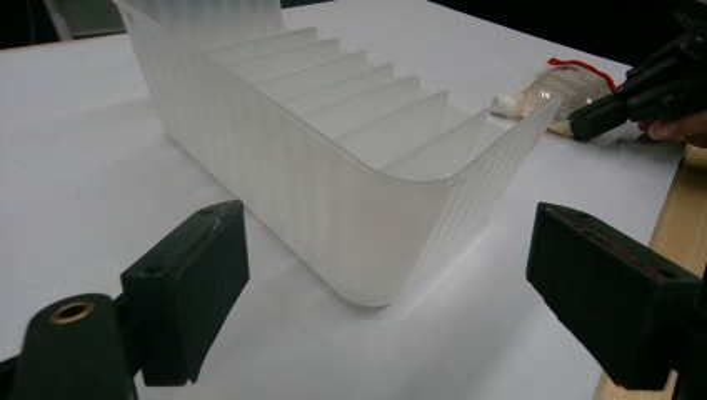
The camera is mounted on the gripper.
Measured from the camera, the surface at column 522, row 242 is 0.23 m away.
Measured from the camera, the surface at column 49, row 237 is 0.19 m away.
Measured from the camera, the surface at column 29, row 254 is 0.19 m away.
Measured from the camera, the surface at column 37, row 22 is 1.26 m away.
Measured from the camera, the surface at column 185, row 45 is 0.17 m away.
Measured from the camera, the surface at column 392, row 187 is 0.12 m away.
